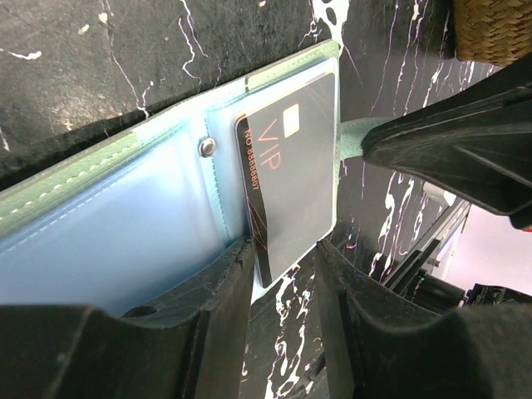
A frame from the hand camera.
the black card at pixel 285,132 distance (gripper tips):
1.8 inches
